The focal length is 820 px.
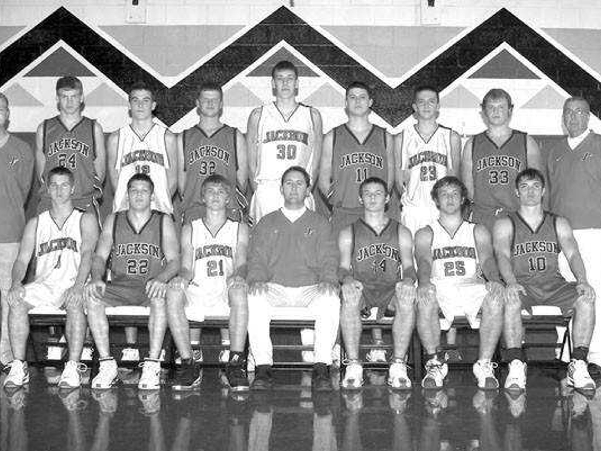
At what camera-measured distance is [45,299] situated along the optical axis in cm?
436

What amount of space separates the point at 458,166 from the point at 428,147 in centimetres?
23

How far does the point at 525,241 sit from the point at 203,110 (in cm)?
212

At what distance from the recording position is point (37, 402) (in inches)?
145

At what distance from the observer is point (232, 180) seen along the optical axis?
5120 millimetres

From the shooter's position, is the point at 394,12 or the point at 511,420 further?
the point at 394,12

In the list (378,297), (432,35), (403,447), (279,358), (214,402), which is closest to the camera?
(403,447)

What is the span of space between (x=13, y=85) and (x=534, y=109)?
4.01 m

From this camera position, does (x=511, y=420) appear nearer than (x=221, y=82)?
Yes

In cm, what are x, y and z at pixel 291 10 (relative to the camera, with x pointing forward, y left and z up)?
(632, 7, 166)

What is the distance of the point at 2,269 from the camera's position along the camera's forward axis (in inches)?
188

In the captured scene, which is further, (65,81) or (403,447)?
(65,81)

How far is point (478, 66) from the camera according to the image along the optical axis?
6.32 metres

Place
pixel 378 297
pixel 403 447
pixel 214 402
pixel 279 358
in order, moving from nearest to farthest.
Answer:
pixel 403 447
pixel 214 402
pixel 378 297
pixel 279 358

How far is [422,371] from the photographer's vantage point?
14.4 ft

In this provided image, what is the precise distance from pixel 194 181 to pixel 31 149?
1.05 meters

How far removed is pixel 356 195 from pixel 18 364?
2.16 metres

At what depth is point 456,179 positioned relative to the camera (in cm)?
455

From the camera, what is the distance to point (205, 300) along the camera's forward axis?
14.6ft

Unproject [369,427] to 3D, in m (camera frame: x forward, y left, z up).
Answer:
(3.27, -0.28, -0.80)

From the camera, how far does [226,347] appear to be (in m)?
4.48

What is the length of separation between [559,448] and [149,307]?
7.42 ft

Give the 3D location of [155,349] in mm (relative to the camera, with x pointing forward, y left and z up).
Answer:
(4182, 744, -636)
